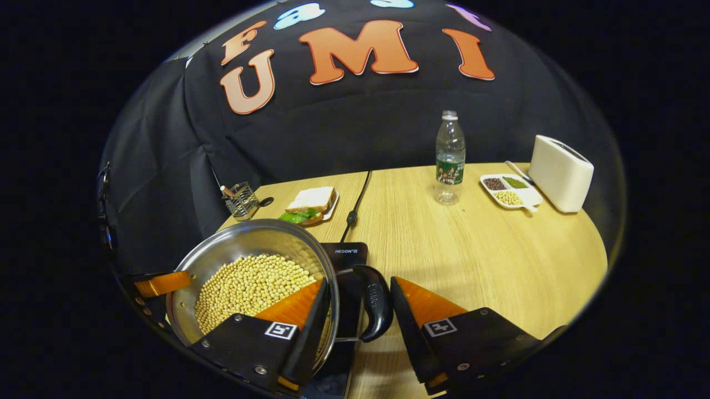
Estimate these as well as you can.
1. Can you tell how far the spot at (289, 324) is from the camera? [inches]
2.9 inches.
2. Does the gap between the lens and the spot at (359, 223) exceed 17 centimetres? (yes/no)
Yes.
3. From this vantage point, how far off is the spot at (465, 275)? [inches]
8.1 inches.
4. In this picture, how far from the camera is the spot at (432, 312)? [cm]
8.1 centimetres.
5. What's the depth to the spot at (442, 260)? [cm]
24.2 centimetres.
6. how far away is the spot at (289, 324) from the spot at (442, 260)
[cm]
24.3 centimetres.
